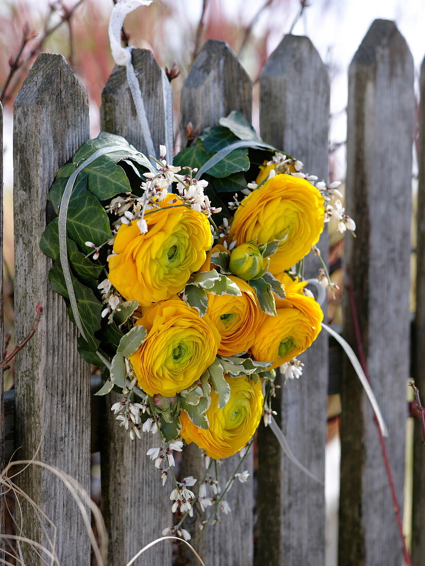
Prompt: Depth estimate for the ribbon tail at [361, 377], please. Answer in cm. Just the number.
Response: 73.6

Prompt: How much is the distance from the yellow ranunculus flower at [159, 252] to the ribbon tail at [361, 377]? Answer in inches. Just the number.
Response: 10.6

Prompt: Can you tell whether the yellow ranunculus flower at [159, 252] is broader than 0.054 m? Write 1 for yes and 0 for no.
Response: 1

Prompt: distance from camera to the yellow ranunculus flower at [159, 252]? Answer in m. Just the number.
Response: 0.563

